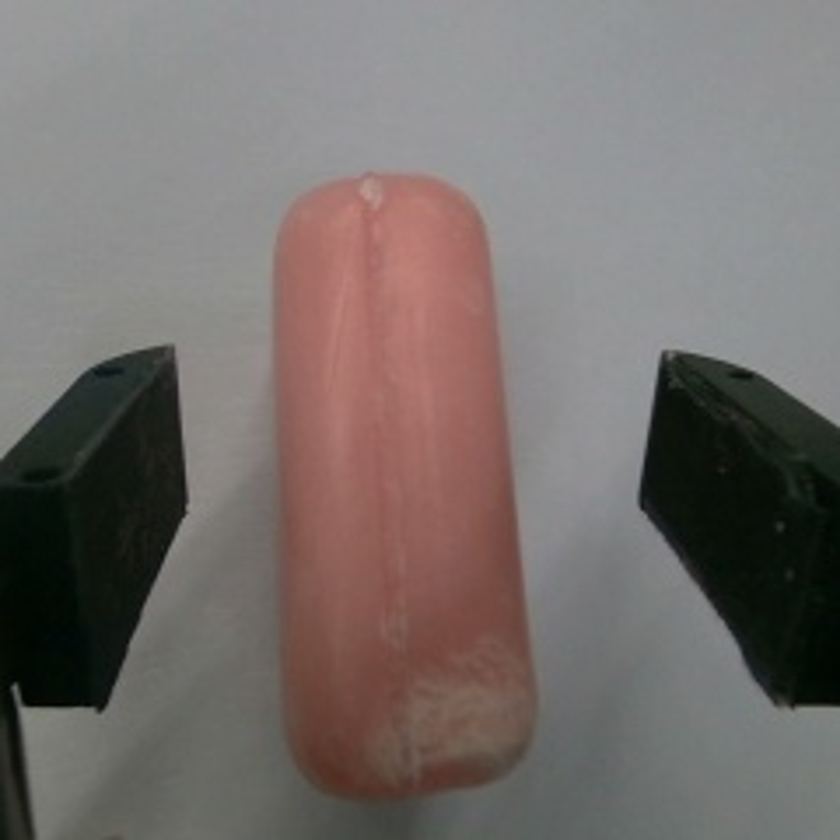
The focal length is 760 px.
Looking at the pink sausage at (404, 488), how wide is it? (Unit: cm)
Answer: Around 2.9 cm across.
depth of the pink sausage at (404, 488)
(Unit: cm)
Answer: Depth: 8.9 cm.
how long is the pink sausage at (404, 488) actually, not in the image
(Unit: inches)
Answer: It measures roughly 3.0 in.
